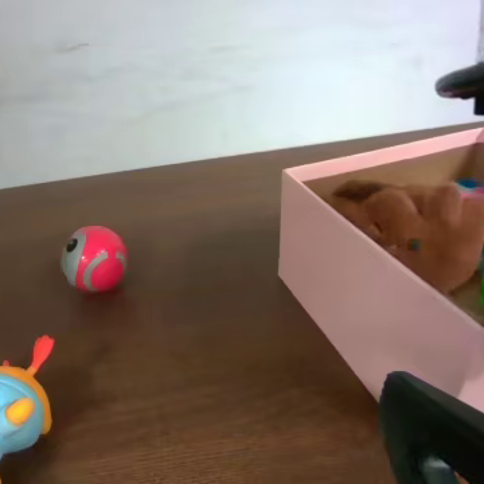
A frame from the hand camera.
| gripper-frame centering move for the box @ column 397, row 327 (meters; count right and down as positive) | [+0.12, +0.08] |
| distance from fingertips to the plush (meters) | 0.28 |
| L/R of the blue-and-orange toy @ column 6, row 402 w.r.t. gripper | left |
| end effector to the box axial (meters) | 0.13 |
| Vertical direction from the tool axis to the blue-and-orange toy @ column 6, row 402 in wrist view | down |
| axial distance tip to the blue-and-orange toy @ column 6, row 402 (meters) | 0.11 |
